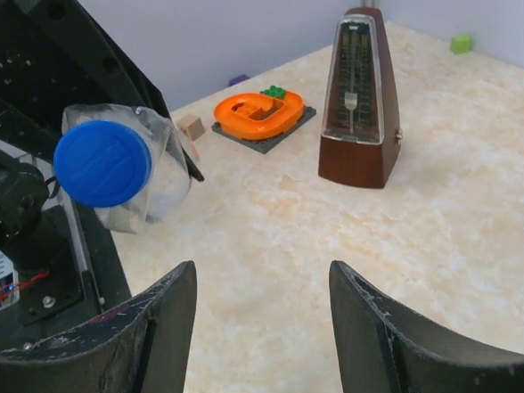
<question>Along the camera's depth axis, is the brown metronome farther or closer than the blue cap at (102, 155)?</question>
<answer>farther</answer>
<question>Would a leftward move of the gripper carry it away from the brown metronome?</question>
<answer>Yes.</answer>
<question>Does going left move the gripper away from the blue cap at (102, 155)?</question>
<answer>No.</answer>
